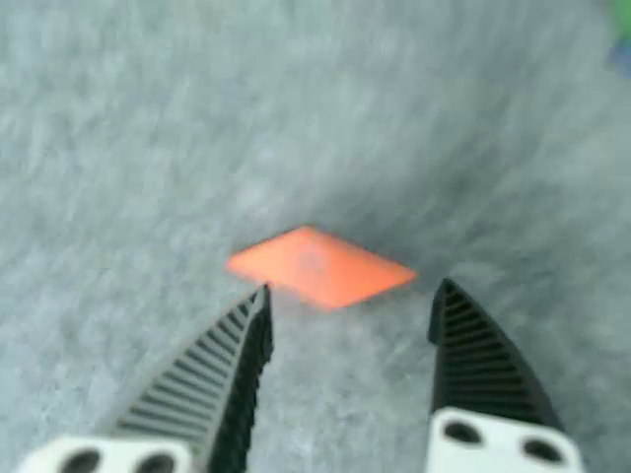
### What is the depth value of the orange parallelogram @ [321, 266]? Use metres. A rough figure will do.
0.18 metres

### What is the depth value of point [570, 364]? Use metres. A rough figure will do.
0.17 metres

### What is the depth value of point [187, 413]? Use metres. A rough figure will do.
0.08 metres

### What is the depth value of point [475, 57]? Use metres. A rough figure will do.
0.18 metres

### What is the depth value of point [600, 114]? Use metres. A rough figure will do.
0.18 metres

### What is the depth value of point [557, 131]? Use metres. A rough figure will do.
0.18 metres

